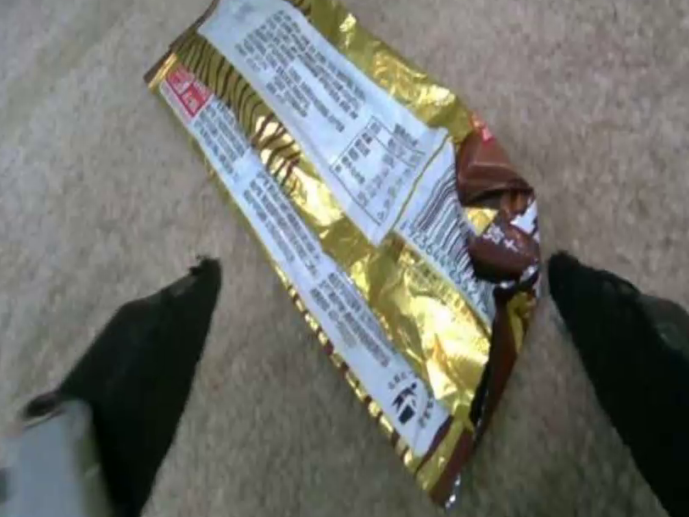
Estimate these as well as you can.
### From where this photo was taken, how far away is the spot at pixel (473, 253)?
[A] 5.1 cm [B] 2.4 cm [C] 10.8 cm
C

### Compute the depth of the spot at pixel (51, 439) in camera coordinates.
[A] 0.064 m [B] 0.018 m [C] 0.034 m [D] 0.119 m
A

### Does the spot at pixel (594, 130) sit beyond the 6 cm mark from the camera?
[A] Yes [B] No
A

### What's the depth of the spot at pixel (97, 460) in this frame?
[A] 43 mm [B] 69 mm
B

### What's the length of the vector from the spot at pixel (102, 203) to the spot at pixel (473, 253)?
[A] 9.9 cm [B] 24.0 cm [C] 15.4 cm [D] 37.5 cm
C

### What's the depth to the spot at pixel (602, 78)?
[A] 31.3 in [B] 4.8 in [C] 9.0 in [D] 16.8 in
B

